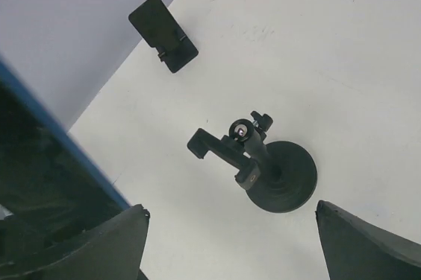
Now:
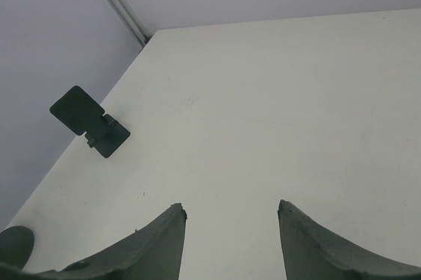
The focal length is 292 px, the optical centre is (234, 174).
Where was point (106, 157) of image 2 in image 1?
[173, 72]
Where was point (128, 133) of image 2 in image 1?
[196, 52]
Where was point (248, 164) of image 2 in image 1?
[308, 122]
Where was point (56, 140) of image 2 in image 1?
[121, 35]
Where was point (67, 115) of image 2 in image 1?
[144, 25]
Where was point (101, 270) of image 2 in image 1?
on the gripper
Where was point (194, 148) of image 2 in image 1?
[260, 89]
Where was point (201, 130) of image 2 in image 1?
[269, 71]
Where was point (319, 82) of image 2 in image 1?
[402, 53]
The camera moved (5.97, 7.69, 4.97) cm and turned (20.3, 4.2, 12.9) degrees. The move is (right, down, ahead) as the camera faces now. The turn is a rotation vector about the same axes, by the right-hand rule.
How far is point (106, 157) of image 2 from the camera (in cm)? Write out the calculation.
Same point in image 1: (173, 72)
Lens distortion: small
Corrected for the turn = (173, 72) rotated by (-20.3, -4.2, -12.9) degrees = (144, 195)
Shift in x = 144 - 106 = 38 px
Pixels from centre = 144 - 234 = -90 px
Depth = (focal length · move right - pixels from centre · move ahead) / shift = (292 · 5.97 - (-90) · 4.97) / 38 = (1743.24 - (-447.3)) / 38 = 2190.54 / 38 = 57.6 cm
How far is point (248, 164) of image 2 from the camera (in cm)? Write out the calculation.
Same point in image 1: (308, 122)
Lens distortion: small
Corrected for the turn = (308, 122) rotated by (-20.3, -4.2, -12.9) degrees = (283, 213)
Shift in y = 213 - 164 = 49 px
Pixels from centre = 213 - 174 = 39 px
Depth = (focal length · move down - pixels from centre · move ahead) / shift = (292 · 7.69 - 39 · 4.97) / 49 = (2245.48 - 193.83) / 49 = 2051.65 / 49 = 41.9 cm
